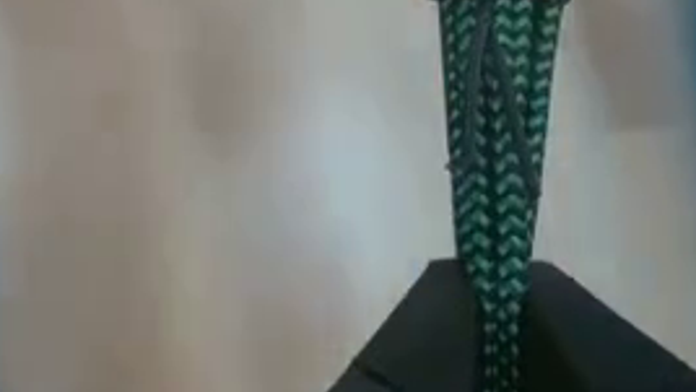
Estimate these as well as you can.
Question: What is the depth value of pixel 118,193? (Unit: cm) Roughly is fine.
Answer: 23 centimetres

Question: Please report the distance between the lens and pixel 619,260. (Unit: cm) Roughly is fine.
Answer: 27 centimetres

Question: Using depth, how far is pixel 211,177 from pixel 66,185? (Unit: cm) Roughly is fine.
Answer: 4 centimetres

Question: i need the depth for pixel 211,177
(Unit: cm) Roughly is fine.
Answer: 24 centimetres

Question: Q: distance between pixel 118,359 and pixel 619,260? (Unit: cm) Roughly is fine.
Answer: 16 centimetres

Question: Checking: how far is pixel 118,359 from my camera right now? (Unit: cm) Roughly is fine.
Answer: 23 centimetres

